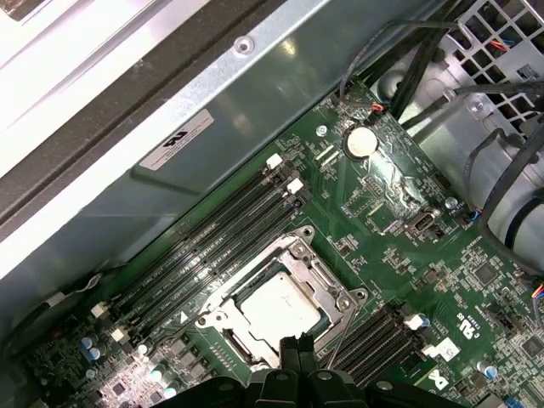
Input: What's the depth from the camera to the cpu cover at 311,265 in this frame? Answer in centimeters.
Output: 22.3 centimeters
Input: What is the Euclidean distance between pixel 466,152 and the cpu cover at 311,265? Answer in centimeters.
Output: 14.1 centimeters
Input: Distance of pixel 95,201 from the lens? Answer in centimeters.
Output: 8.5 centimeters
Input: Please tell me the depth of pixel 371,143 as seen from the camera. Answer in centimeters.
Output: 22.5 centimeters
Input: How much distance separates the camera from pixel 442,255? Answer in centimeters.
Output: 22.8 centimeters
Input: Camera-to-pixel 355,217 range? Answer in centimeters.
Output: 22.9 centimeters
